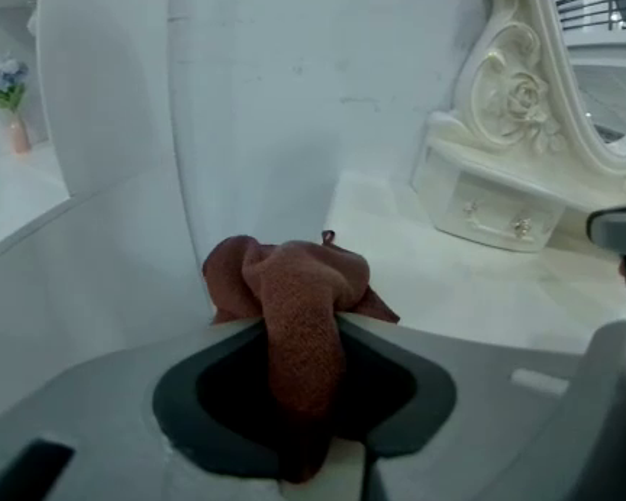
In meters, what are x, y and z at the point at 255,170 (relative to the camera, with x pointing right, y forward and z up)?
(-0.112, 0.397, 0.155)

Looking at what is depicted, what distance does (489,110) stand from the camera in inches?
8.88

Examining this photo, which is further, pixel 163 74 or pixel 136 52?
pixel 163 74

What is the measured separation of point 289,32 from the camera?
23.4 centimetres

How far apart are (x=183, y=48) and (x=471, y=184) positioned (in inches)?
20.20

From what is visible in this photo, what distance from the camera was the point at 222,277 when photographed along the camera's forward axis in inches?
4.84

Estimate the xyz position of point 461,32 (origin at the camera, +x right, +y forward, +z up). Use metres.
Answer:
(0.232, 0.190, 0.308)

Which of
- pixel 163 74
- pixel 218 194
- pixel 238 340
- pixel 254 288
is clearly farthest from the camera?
pixel 218 194

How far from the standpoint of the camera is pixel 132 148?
28.8 centimetres

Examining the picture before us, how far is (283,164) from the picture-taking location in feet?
1.243

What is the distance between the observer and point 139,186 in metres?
0.335

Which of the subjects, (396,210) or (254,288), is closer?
(254,288)

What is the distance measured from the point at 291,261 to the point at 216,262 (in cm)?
4.9

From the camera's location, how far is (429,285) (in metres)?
0.184

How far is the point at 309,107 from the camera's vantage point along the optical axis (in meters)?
0.309

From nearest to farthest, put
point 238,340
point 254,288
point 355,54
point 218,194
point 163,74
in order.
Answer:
point 238,340 < point 254,288 < point 355,54 < point 163,74 < point 218,194

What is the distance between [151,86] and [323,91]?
319 mm

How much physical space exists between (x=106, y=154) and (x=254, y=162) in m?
0.264

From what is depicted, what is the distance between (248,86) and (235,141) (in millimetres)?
107

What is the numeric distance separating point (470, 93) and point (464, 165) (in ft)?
0.477

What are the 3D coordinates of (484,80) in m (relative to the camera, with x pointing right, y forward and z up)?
(0.245, 0.201, 0.220)

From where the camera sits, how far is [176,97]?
1.051 ft

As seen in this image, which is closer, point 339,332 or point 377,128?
point 339,332
